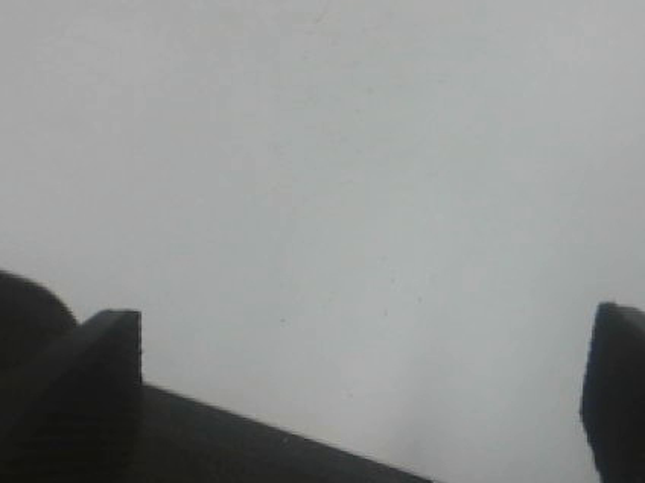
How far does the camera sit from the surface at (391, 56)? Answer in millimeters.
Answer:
369 millimeters
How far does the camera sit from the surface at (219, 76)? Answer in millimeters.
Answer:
365 millimeters
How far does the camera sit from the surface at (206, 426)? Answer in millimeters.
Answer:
323 millimeters
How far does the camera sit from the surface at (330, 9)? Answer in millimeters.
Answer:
375 millimeters
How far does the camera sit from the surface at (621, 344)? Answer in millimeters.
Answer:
107 millimeters
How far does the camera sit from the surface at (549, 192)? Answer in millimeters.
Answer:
352 millimeters
